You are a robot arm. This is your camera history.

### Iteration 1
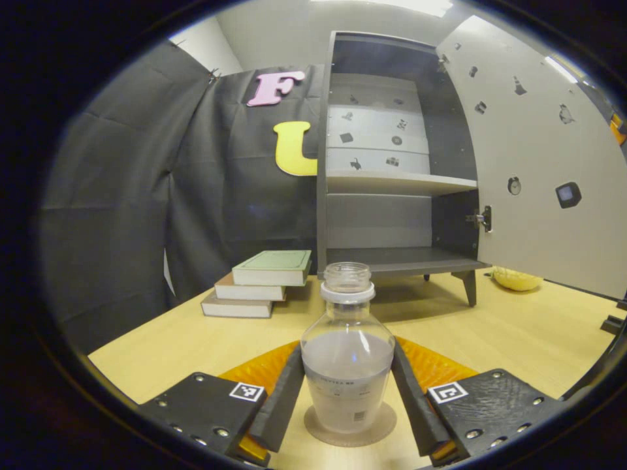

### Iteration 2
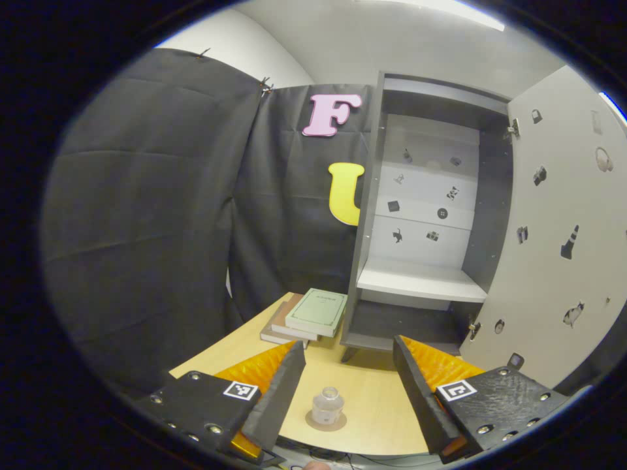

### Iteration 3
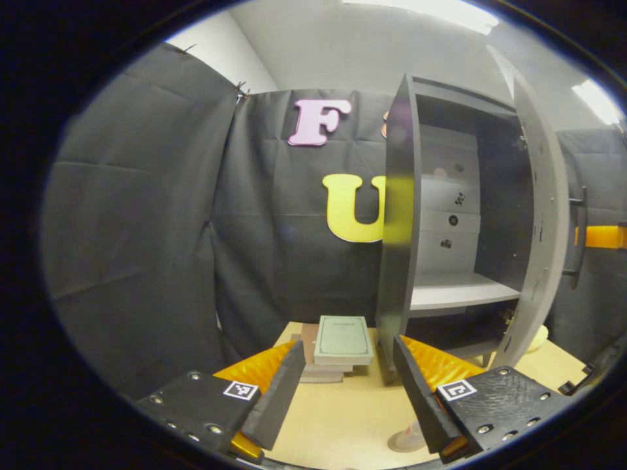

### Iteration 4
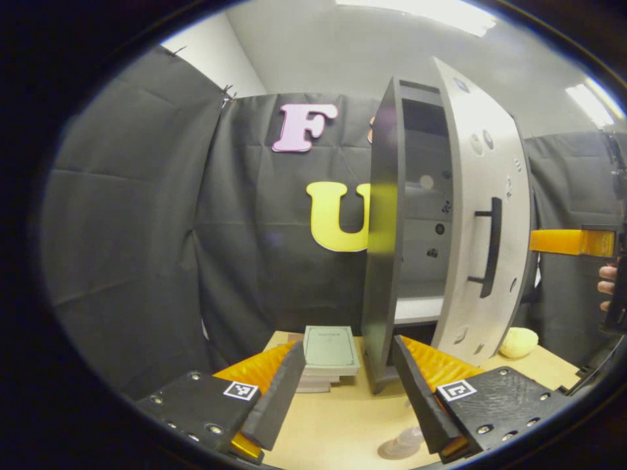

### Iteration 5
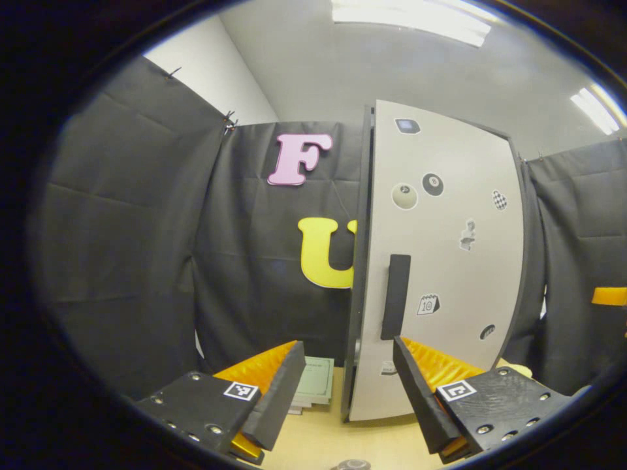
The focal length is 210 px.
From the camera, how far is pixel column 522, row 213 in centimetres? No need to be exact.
about 29cm
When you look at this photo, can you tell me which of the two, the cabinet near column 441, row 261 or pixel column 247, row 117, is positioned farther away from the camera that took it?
pixel column 247, row 117
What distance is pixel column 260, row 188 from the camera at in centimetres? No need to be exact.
about 81cm
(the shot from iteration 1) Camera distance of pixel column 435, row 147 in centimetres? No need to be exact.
about 57cm
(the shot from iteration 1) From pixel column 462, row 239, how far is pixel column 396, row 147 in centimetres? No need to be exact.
about 43cm
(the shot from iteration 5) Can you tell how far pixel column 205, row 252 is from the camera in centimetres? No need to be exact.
about 80cm
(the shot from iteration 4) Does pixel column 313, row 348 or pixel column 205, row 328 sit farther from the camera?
pixel column 205, row 328
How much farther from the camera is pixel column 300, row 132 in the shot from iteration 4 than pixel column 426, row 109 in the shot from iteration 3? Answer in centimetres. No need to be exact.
45cm
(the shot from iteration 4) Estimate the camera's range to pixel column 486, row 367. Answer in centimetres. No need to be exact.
about 41cm
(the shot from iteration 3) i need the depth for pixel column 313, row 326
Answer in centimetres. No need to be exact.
about 74cm
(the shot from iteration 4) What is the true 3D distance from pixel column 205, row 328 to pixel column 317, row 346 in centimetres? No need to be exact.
about 62cm
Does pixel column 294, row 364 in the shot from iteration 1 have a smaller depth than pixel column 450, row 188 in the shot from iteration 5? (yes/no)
yes
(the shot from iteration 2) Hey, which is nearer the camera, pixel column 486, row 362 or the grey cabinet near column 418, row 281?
pixel column 486, row 362
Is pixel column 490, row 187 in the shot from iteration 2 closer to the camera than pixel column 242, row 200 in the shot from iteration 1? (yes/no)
yes
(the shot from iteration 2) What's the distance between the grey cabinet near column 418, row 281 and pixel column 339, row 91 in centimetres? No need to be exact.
about 116cm
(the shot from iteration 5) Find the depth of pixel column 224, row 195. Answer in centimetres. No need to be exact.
about 83cm
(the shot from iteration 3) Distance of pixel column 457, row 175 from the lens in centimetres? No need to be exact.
about 62cm
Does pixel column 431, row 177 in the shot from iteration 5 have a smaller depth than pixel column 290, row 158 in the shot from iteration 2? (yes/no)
yes
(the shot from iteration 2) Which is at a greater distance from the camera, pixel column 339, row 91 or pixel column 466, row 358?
pixel column 339, row 91
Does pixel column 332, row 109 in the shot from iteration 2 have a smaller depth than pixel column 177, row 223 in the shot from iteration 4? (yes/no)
no
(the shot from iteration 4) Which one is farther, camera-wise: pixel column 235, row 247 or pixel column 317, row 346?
pixel column 235, row 247
